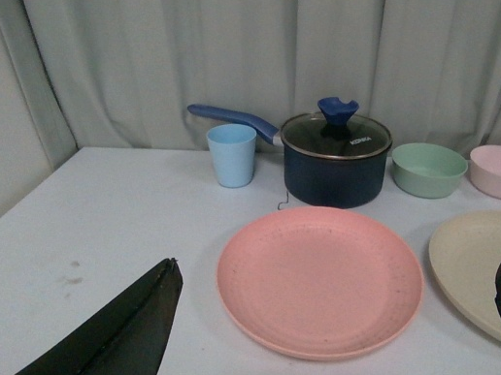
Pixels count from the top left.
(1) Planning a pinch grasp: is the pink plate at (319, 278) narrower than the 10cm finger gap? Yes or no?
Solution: no
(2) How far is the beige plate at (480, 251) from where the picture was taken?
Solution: About 49.3cm.
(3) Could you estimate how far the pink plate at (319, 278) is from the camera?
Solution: It's 45.0cm away.
